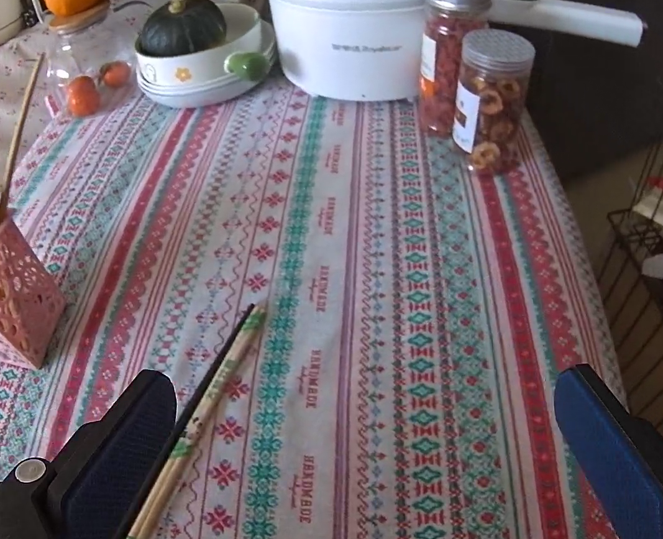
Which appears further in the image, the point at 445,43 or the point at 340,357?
the point at 445,43

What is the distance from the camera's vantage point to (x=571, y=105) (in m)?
0.641

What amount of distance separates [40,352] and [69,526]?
304mm

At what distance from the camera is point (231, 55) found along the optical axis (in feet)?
1.465

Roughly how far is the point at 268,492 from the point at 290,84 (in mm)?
439

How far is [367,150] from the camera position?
1.400 ft

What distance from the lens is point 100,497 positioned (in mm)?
71

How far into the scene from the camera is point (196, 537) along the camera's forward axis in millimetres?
226

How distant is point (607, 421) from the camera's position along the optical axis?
8.1 centimetres

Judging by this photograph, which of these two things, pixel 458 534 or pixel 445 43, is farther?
pixel 445 43

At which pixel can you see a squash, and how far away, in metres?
[192,45], 0.444 metres

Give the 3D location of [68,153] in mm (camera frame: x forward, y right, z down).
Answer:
(464, -312, -128)

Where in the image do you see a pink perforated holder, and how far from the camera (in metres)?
(3,299), 0.262 metres

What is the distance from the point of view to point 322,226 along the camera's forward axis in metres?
0.371

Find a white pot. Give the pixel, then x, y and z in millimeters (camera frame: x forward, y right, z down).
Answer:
[367, 1], at (365, 29, -241)

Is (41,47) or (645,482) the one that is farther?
(41,47)

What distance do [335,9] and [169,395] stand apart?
38.7 centimetres

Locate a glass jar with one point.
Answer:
[81,63]

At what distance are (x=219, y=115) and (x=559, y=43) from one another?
0.470 metres

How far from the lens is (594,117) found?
0.698 meters

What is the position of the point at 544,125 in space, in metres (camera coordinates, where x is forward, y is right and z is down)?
(0.649, 0.337, -0.225)
